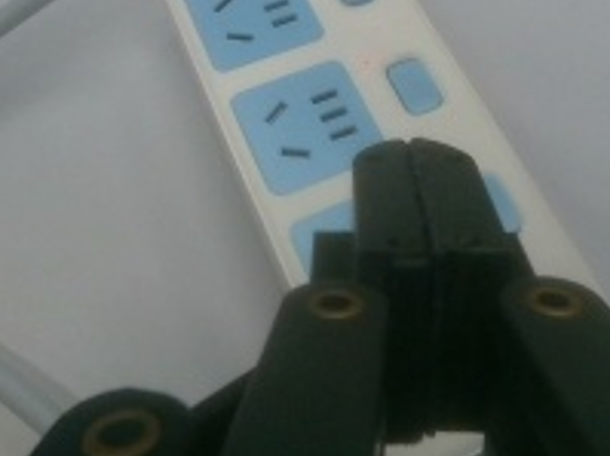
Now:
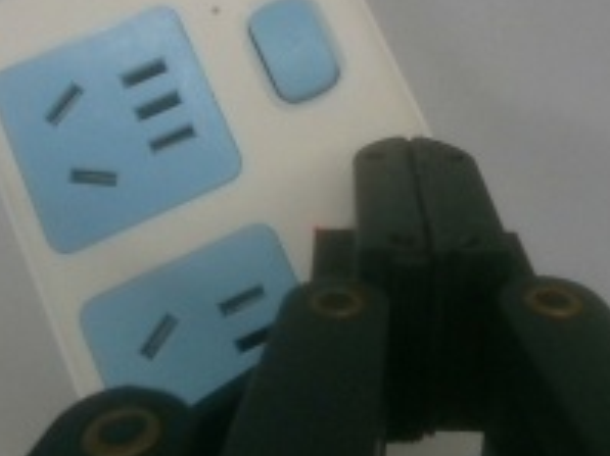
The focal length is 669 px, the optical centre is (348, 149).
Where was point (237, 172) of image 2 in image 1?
[321, 36]
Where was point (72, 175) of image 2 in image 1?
[227, 36]
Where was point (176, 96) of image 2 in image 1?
[286, 1]
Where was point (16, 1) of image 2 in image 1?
out of view
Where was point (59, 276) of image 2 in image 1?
[220, 83]
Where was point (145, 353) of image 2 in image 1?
[269, 121]
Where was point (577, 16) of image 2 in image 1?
[517, 1]
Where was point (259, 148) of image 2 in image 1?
[333, 25]
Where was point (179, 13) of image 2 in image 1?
out of view
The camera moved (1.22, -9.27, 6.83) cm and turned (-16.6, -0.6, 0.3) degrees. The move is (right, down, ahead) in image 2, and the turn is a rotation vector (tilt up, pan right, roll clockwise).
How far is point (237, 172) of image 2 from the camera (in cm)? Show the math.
In image 1: (321, 36)
Lens distortion: small
With the camera's turn undone = (321, 36) rotated by (16.6, 0.6, -0.3) degrees = (325, -180)
Parallax in y = -180 - 172 = -352 px
Pixels from centre = -180 - 149 = -329 px
Depth = (focal length * move down - pixels from centre * move ahead) / parallax = (669 * (-9.27) - (-329) * 6.83) / (-352) = (-6201.63 - (-2247.07)) / (-352) = -3954.56 / (-352) = 11.2 cm
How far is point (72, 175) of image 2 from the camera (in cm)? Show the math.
In image 1: (227, 36)
Lens distortion: small
With the camera's turn undone = (227, 36) rotated by (16.6, 0.6, -0.3) degrees = (222, -179)
Parallax in y = -179 - 175 = -354 px
Pixels from centre = -179 - 149 = -328 px
Depth = (focal length * move down - pixels from centre * move ahead) / parallax = (669 * (-9.27) - (-328) * 6.83) / (-354) = (-6201.63 - (-2240.24)) / (-354) = -3961.39 / (-354) = 11.2 cm
